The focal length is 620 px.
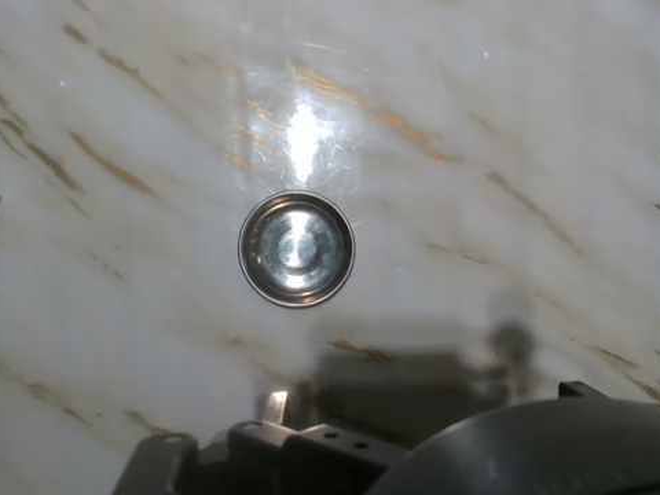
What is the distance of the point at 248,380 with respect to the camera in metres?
0.427

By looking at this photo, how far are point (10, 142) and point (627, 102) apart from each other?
42.1 cm

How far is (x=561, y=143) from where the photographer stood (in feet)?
1.412

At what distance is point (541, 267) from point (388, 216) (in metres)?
0.110

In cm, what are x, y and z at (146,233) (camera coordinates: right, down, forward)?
(-12.6, -1.0, 42.4)

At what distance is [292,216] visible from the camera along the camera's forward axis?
1.393ft

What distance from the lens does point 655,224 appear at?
0.434 m

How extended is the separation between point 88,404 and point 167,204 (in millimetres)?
149

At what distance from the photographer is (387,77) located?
42.7 centimetres

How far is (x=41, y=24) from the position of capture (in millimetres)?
419

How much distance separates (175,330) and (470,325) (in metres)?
0.204

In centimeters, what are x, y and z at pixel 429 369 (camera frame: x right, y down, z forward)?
(6.9, 8.4, 43.1)

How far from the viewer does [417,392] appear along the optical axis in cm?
43.1

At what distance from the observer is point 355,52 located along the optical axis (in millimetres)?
426

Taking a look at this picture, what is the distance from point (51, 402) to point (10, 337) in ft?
0.173

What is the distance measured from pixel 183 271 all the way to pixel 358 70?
18.2 centimetres

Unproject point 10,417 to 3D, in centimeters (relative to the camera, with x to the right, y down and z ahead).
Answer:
(-22.0, 11.7, 42.3)

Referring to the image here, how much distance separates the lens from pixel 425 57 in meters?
0.427
